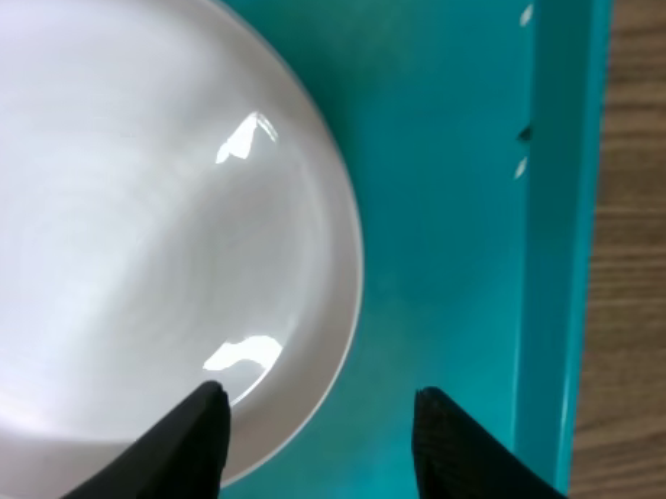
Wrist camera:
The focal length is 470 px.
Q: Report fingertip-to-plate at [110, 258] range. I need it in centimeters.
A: 10.0
